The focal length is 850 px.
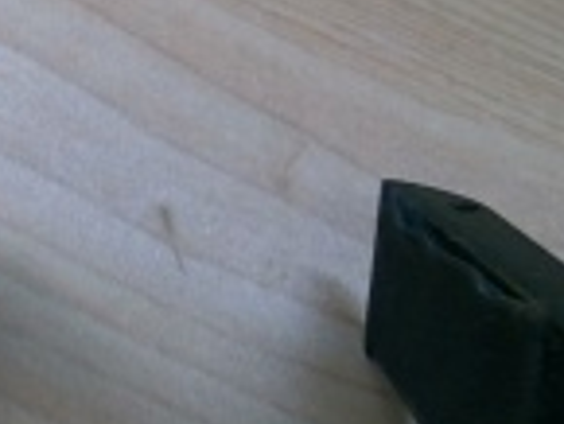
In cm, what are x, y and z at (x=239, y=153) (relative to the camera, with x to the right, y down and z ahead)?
(-0.6, -0.8, 12.2)

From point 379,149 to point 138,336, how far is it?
0.147 ft

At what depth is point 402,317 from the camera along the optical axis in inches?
3.59

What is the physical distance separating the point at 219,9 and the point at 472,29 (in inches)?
1.55

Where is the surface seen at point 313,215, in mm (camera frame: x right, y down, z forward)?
(4, 0, 121)

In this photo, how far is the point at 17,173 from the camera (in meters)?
0.114

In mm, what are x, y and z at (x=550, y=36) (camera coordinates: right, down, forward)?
(40, -27, 142)

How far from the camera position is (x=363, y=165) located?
126mm

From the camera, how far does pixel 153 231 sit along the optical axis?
114mm

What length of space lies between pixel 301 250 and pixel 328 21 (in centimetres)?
3.9

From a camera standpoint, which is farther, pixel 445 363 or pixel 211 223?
pixel 211 223

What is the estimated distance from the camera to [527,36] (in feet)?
0.465

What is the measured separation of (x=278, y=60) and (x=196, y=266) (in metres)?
0.036

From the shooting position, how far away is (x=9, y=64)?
12.1 cm

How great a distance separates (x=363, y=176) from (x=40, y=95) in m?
0.048

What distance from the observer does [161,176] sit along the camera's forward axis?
118 mm

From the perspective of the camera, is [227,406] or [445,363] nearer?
[445,363]

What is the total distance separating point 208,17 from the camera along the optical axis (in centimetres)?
13.2

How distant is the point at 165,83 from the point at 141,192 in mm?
19

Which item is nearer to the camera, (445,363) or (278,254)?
(445,363)

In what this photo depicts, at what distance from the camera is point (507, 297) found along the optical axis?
0.254 feet
